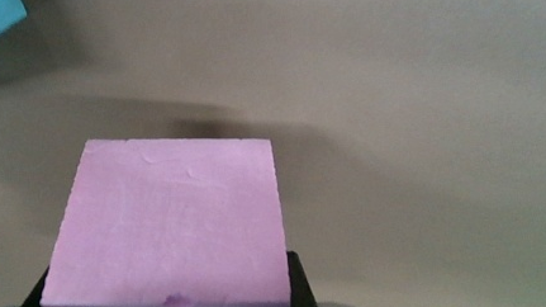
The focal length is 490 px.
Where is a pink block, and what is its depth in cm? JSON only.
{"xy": [169, 268], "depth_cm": 12.5}
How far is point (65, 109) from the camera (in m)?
0.209
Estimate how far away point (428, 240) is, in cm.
21.3
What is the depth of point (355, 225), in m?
0.215
